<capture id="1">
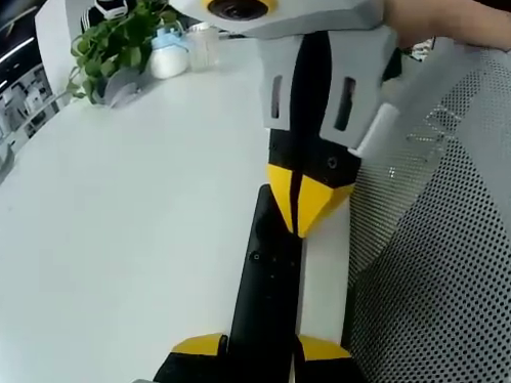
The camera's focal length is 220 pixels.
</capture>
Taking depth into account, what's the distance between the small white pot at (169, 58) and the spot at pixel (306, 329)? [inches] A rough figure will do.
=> 27 inches.
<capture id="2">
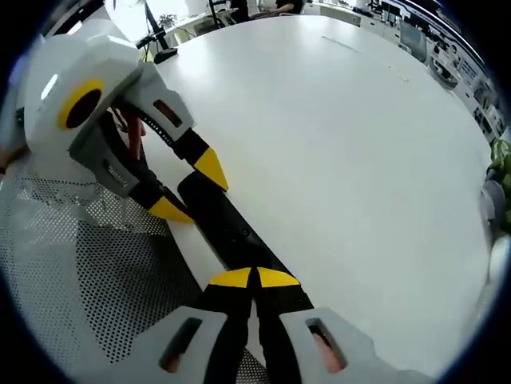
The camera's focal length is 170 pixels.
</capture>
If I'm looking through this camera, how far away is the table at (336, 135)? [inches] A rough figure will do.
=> 7 inches.
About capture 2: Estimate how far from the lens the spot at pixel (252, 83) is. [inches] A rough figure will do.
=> 9 inches.
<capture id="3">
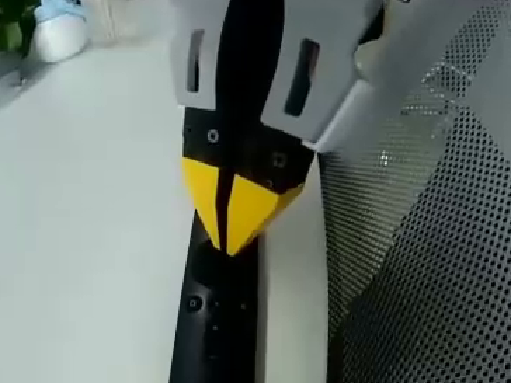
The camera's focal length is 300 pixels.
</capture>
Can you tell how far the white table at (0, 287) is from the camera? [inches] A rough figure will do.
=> 5 inches.
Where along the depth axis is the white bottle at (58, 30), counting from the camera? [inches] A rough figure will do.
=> 16 inches.
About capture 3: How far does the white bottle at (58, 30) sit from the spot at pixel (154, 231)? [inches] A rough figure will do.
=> 20 inches.
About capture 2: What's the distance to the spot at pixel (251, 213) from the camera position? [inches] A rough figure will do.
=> 6 inches.
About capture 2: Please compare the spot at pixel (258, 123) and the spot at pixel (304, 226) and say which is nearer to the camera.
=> The spot at pixel (304, 226).
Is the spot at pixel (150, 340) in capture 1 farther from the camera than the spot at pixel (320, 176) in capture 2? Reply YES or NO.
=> NO.
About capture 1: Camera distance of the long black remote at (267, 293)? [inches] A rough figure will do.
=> 5 inches.
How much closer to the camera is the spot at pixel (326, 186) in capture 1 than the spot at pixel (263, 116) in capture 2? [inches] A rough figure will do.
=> 3 inches.
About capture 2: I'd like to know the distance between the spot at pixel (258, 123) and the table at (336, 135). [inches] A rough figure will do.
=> 4 inches.
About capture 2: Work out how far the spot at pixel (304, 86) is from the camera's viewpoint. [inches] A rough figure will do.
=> 8 inches.
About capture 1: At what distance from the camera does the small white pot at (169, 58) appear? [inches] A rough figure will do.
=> 20 inches.
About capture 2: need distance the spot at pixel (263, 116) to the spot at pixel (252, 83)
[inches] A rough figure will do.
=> 4 inches.
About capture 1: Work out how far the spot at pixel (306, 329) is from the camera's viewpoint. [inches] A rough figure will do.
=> 5 inches.
